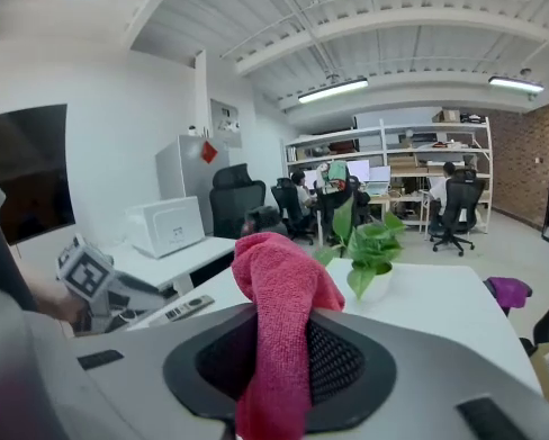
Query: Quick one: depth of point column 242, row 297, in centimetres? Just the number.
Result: 43.3
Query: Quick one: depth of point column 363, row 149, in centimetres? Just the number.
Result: 443.3
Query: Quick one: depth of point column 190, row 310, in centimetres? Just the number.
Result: 37.0
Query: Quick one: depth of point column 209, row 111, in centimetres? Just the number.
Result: 174.0
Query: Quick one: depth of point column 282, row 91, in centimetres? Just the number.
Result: 290.2
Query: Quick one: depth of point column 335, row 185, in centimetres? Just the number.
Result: 164.9
